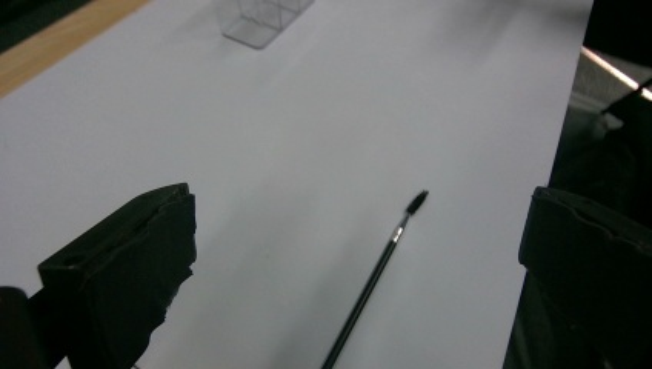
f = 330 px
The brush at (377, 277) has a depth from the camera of 246mm.
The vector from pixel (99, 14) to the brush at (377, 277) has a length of 485mm.
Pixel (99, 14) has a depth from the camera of 436mm.
